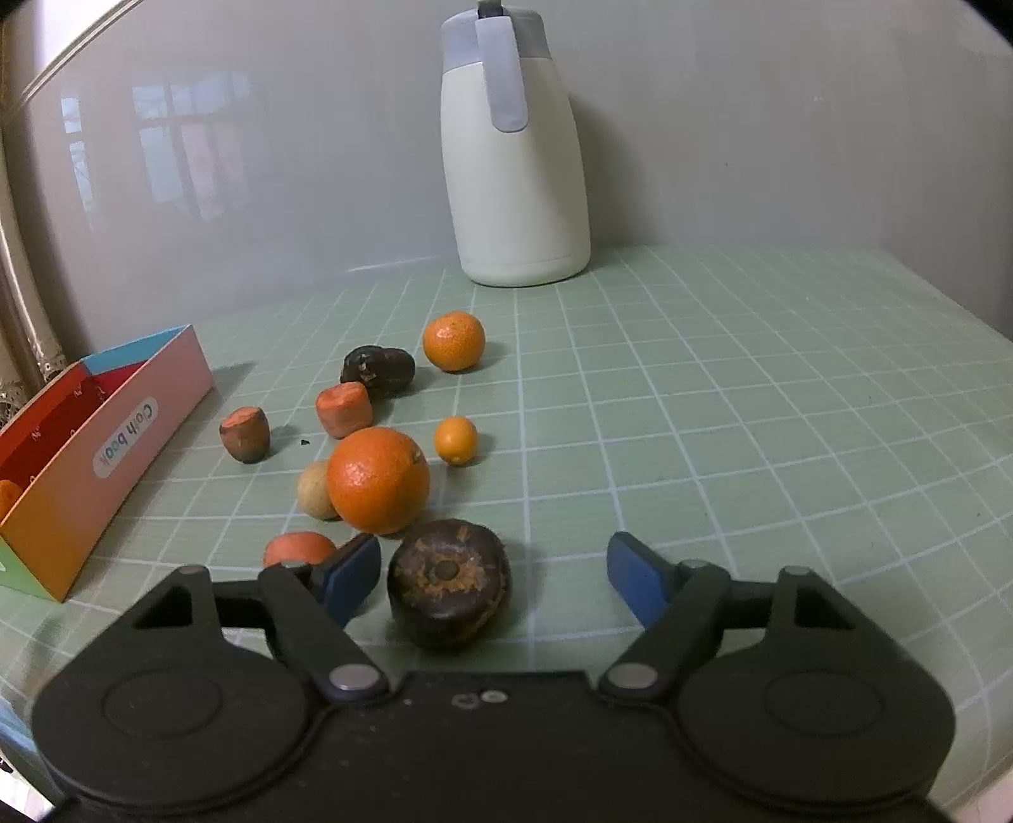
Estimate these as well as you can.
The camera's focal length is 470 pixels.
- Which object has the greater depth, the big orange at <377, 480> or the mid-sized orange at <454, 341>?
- The mid-sized orange, it's more distant.
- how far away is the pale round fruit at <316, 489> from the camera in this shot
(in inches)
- Around 7.3 in.
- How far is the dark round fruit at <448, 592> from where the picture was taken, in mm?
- About 131 mm.
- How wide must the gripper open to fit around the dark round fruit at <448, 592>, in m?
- 0.037 m wide.
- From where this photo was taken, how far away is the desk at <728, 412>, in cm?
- The camera is 21.7 cm from the desk at <728, 412>.
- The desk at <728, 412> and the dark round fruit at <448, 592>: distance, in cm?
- About 16.6 cm apart.
